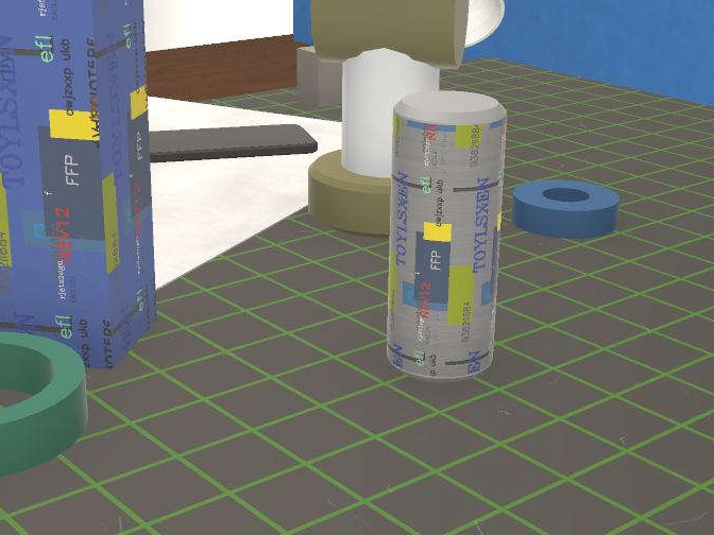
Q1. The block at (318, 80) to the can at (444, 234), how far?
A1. 0.591 m

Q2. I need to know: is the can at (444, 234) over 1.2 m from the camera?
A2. nope

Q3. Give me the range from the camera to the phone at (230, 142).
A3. 0.997 m

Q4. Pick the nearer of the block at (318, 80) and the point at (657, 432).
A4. the point at (657, 432)

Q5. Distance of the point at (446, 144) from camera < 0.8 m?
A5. yep

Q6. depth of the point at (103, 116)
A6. 0.584 m

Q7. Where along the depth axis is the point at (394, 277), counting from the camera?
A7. 0.607 m

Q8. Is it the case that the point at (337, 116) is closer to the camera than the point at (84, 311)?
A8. nope

